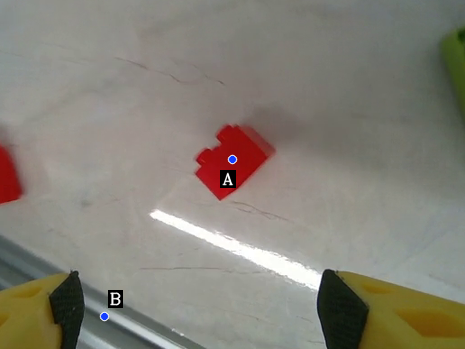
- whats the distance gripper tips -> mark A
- 0.082 m.
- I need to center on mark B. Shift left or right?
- Left.
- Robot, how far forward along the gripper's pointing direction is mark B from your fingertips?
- 0.099 m.
